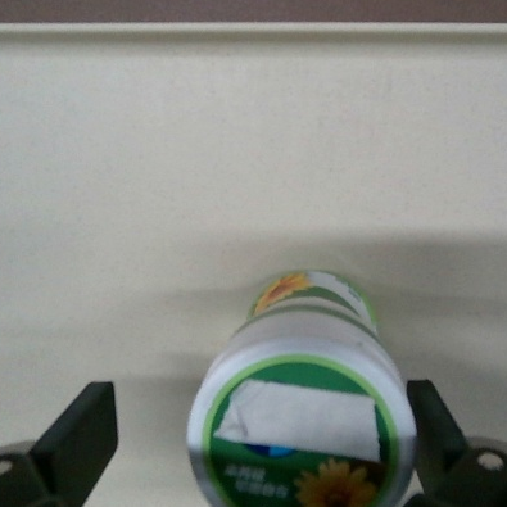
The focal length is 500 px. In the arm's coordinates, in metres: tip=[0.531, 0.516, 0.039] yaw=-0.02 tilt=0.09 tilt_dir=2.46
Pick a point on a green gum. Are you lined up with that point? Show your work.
Green gum: pixel (302, 420)
Going straight down, the gripper lands at: (263, 384)
Gap right in the picture ~ 0.014 m
Gap up in the picture ~ 0.009 m (measured parallel to the ground, though from here the point appears below the landing spot)
Picture right, in the arm's axes = (cos(yaw), sin(yaw)) = (cos(-0.02), sin(-0.02)) = (1.000, -0.020)
Picture up, in the arm's axes = (-sin(yaw), cos(yaw)) = (0.020, 1.000)
Move = gap right * picture right + gap up * picture up = 0.014 * (1.000, -0.020) + 0.009 * (0.020, 1.000) = (0.014, 0.009) m
New position = tip + move = (0.531, 0.516) + (0.014, 0.009) = (0.545, 0.525) m
Distance to move = sqrt(0.014**2 + 0.009**2) = 0.017 m
Lined up (within 0.02 m)? 0.017 < 0.02, so yes
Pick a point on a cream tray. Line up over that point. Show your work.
Cream tray: pixel (71, 163)
Going straight down, the gripper lands at: (263, 384)
Gap right in the picture ~ -0.083 m
Gap up in the picture ~ 0.072 m
Picture right, in the arm's axes = (cos(yaw), sin(yaw)) = (cos(-0.02), sin(-0.02)) = (1.000, -0.020)
Picture up, in the arm's axes = (-sin(yaw), cos(yaw)) = (0.020, 1.000)
Move = gap right * picture right + gap up * picture up = -0.083 * (1.000, -0.020) + 0.072 * (0.020, 1.000) = (-0.082, 0.074) m
New position = tip + move = (0.531, 0.516) + (-0.082, 0.074) = (0.449, 0.590) m
Distance to move = sqrt((-0.082)**2 + 0.074**2) = 0.110 m
Already lined up (within 0.02 m)? 0.110 >= 0.02, so no
